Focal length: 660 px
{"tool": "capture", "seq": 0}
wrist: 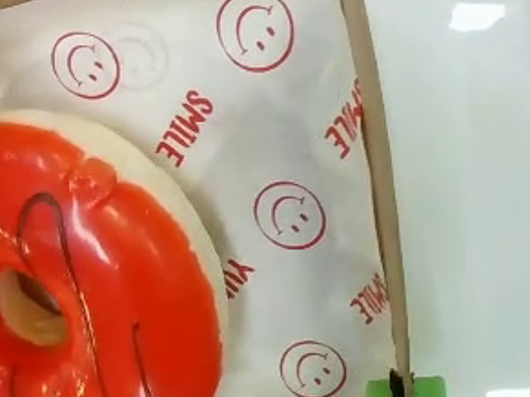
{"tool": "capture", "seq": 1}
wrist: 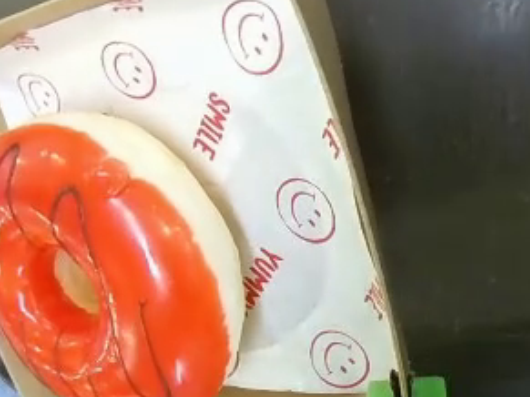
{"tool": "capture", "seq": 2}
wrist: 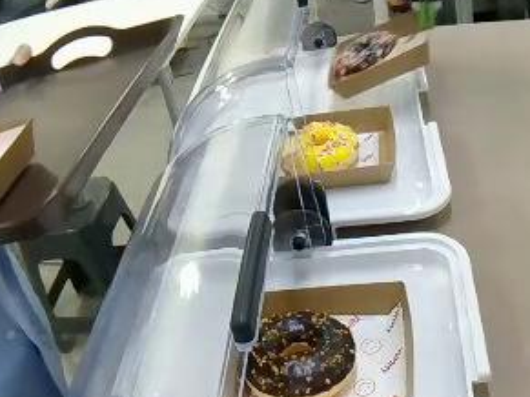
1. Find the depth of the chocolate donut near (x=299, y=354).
515 mm
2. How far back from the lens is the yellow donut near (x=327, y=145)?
759 mm
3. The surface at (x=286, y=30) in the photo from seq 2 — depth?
670 mm
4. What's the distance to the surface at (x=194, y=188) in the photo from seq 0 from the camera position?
157 mm
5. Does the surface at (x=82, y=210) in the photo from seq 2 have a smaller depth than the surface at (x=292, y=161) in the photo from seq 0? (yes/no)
no
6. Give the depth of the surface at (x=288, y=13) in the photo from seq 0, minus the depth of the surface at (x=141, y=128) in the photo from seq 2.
-2657 mm
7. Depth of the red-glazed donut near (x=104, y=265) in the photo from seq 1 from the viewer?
151 mm
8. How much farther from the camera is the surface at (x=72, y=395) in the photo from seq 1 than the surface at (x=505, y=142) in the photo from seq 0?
45 mm
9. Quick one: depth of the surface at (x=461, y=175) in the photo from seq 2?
717 mm
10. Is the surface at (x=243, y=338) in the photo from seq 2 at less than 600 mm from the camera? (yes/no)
yes
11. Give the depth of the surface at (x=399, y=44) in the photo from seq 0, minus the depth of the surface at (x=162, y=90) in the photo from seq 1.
-25 mm
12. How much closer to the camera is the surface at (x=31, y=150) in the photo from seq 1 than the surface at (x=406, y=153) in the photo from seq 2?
598 mm
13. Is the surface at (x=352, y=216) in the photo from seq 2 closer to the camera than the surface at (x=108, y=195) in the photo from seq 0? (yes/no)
no
